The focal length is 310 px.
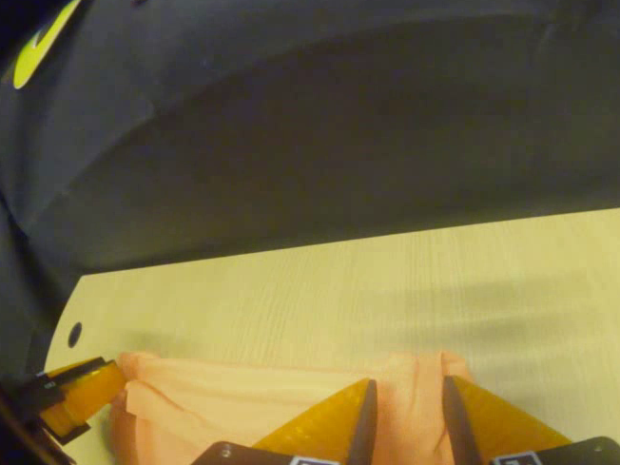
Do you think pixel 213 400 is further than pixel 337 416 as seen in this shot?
Yes

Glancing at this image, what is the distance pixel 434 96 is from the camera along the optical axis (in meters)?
0.197

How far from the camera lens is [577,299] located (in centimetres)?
16.1

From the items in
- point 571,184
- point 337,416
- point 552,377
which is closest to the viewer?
point 337,416

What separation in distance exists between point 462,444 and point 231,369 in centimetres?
21.3

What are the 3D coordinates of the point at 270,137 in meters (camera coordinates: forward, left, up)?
(0.257, 0.039, 0.093)

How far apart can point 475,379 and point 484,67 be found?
0.256 meters

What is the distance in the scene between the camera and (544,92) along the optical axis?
161 mm

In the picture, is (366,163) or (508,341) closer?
(508,341)

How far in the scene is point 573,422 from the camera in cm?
9.7

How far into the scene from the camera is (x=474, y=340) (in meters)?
0.180

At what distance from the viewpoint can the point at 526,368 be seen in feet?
0.474

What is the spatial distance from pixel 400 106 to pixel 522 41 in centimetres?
11.4

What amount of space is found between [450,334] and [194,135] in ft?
0.986

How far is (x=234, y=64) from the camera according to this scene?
21.6cm

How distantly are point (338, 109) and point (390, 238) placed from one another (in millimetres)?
154

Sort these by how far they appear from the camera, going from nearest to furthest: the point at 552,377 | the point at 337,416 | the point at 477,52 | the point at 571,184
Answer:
the point at 337,416 < the point at 552,377 < the point at 477,52 < the point at 571,184

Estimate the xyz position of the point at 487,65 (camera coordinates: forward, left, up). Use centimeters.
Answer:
(16.5, -11.6, 14.6)

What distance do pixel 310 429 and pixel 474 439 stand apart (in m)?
0.062

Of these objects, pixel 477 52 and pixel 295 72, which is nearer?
pixel 477 52

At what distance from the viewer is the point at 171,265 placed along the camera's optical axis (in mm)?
438

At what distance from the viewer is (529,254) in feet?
0.704

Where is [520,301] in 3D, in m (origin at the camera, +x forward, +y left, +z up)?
(0.186, -0.158, -0.061)
